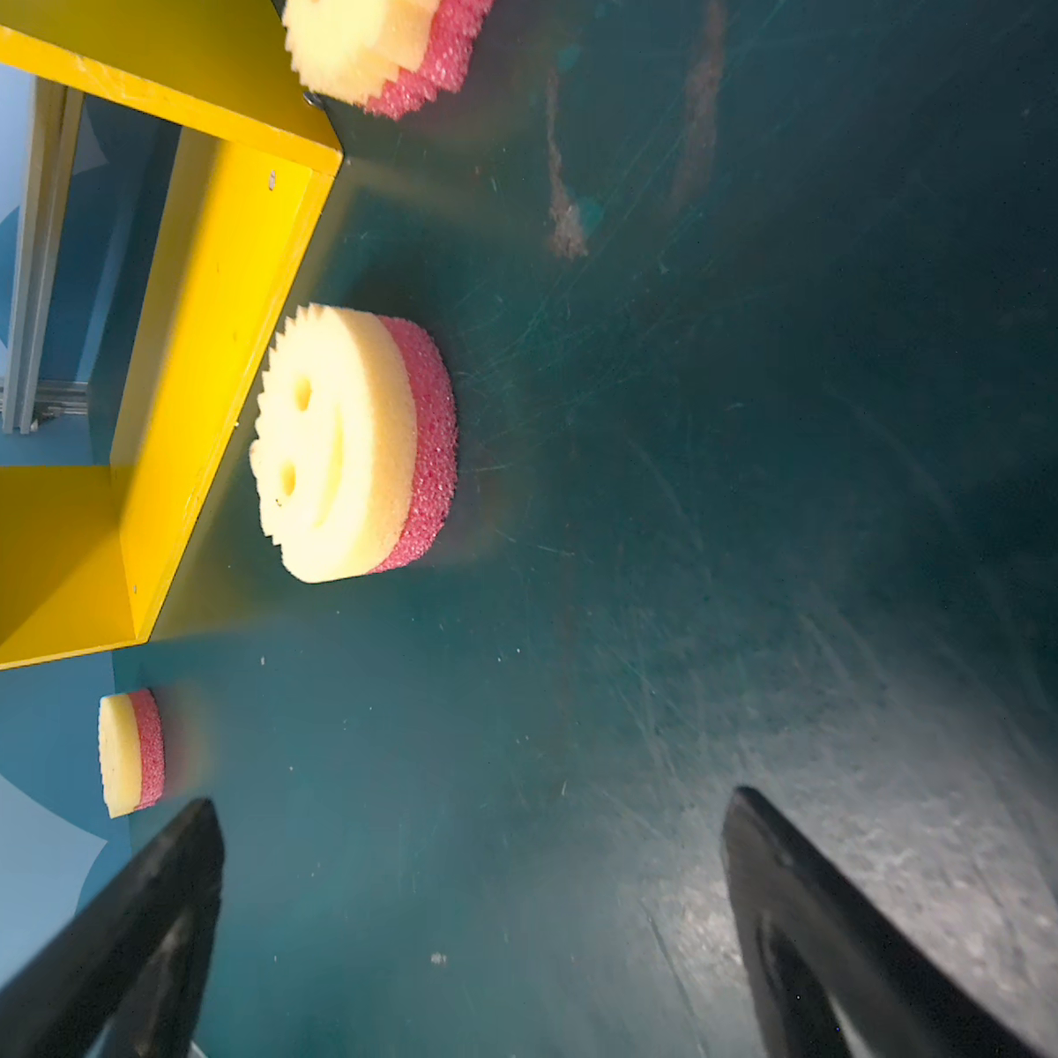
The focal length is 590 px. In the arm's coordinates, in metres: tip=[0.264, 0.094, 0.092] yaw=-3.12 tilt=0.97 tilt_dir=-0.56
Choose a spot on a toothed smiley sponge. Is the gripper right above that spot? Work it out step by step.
Toothed smiley sponge: at (352, 453)
Spot straight below the gripper: (714, 697)
Error right in the picture: about -0.108 m
Error up in the picture: about 0.059 m
Picture right, in the arm's axes = (cos(yaw), sin(yaw)) = (cos(-3.12), sin(-3.12)) = (-1.000, -0.022)
Picture up, in the arm's axes = (-sin(yaw), cos(yaw)) = (0.022, -1.000)
Move = error right * picture right + error up * picture up = -0.108 * (-1.000, -0.022) + 0.059 * (0.022, -1.000) = (0.109, -0.057) m
Target = tip + move = (0.264, 0.094) + (0.109, -0.057) = (0.373, 0.037) m
Distance to move = sqrt(0.109^2 + (-0.057)^2) = 0.123 m
Lined up (within 0.02 m)? 0.123 >= 0.02, so no
